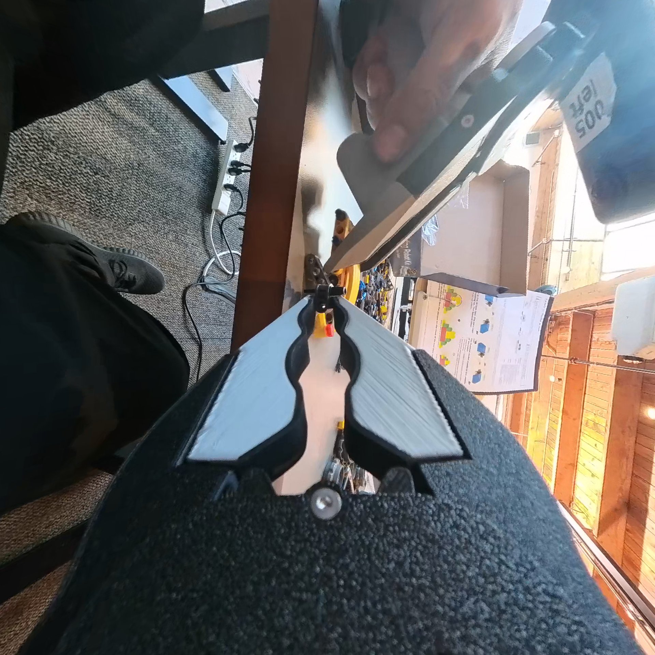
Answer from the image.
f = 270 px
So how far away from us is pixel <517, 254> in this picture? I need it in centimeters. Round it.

around 64 cm

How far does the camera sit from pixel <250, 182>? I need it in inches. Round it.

around 6 in

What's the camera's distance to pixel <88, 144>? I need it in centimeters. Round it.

around 62 cm

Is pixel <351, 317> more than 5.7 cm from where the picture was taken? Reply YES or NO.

YES

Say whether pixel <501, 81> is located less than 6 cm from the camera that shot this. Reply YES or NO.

NO

